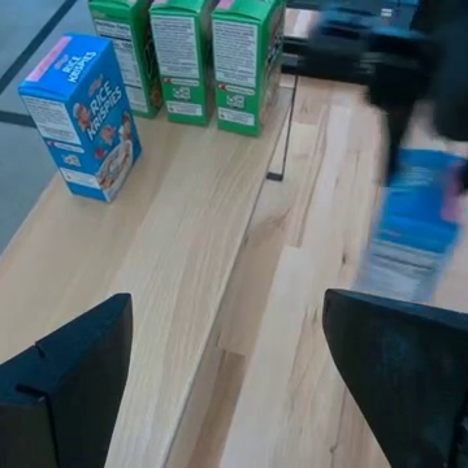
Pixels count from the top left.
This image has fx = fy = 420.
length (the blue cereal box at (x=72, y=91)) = 0.124m.
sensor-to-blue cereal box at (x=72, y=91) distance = 0.294m.
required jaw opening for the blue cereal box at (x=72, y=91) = 0.080m.
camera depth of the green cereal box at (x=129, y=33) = 0.363m.
